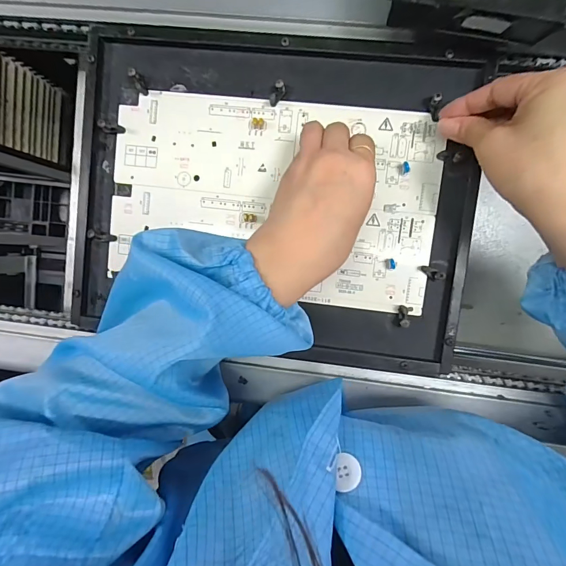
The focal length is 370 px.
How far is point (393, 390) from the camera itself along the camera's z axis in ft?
1.089

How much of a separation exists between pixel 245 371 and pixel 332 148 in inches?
8.18

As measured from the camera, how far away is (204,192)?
337 millimetres

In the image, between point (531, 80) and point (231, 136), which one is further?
point (231, 136)

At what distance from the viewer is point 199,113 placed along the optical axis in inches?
12.96

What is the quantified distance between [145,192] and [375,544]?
31.7 cm

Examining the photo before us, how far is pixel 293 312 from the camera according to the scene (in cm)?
28.7

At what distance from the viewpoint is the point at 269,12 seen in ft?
1.013

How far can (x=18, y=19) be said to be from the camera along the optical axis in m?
0.335

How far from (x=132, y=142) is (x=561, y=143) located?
32.9cm

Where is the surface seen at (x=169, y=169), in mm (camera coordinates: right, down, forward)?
(-104, -104, 336)

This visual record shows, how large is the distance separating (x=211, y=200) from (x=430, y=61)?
0.218 m

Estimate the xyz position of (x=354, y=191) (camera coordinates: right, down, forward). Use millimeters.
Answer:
(48, -62, 248)

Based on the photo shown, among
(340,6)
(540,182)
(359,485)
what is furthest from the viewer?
(340,6)

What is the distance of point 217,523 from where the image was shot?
0.657 feet

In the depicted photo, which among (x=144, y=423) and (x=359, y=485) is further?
(x=144, y=423)

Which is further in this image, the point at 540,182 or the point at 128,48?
the point at 128,48

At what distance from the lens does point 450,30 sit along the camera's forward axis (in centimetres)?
27.4

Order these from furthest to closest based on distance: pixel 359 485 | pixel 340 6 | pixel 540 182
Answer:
pixel 340 6 > pixel 540 182 > pixel 359 485

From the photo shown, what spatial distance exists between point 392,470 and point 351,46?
318 millimetres

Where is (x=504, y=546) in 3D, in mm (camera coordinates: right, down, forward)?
(101, 120, 167)

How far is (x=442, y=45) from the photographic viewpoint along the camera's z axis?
301 millimetres

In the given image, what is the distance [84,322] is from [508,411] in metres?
0.395
